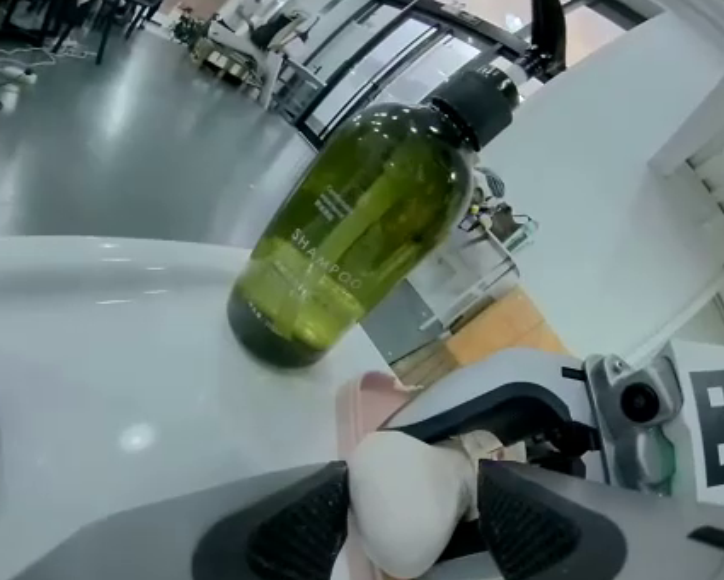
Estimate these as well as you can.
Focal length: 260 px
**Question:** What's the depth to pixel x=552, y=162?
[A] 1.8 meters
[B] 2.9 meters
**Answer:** A

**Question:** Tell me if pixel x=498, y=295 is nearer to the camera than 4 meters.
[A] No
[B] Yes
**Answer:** B

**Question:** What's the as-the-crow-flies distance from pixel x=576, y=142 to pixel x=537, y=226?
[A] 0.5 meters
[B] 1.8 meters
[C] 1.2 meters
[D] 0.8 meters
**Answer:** C

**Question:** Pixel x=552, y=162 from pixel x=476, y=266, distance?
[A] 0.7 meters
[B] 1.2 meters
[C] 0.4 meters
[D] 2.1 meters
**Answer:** B

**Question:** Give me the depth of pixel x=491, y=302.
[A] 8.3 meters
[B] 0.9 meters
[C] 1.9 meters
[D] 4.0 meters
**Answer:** C

